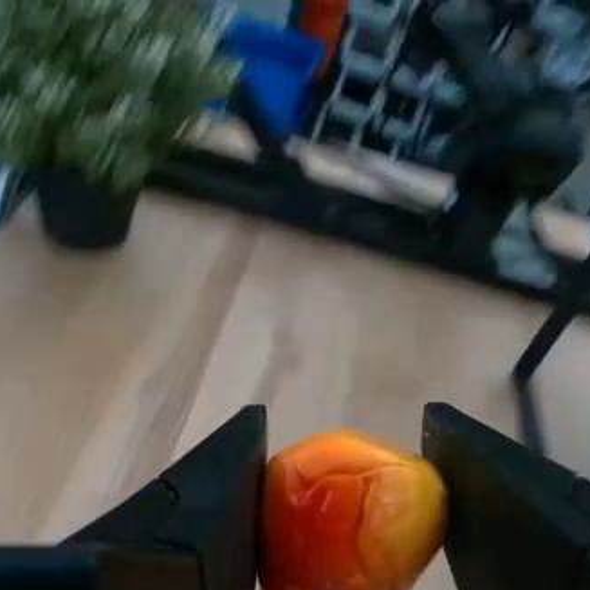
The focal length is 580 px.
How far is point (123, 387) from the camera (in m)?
0.35
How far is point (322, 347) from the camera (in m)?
0.41
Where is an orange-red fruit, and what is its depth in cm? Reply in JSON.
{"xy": [352, 513], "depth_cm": 8.2}
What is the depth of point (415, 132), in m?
1.98
